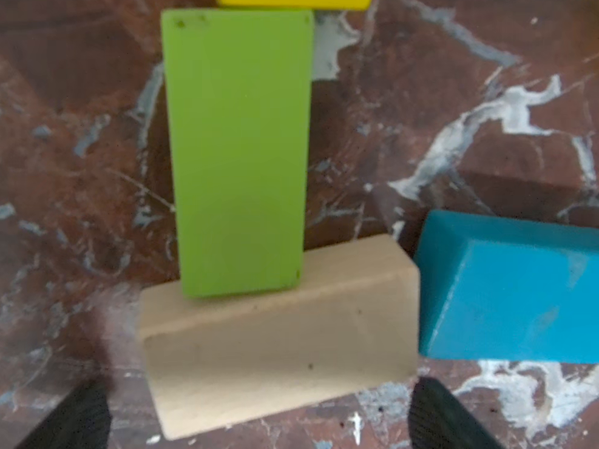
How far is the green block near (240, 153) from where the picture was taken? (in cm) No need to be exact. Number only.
7
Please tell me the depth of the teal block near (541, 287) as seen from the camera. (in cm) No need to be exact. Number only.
10
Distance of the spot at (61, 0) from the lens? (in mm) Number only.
63
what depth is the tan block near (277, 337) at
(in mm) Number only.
90
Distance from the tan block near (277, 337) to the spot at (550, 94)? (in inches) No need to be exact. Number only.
3
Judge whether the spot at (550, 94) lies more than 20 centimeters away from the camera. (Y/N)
N
